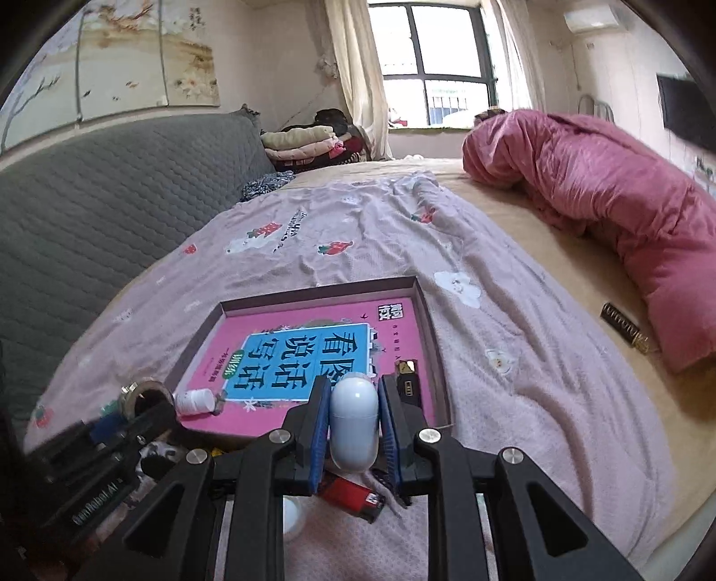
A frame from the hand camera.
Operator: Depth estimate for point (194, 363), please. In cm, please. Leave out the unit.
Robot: 31.9
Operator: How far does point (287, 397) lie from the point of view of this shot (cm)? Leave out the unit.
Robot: 26.5
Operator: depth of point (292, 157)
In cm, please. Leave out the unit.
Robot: 167.3
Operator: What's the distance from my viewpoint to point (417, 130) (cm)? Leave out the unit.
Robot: 237.3
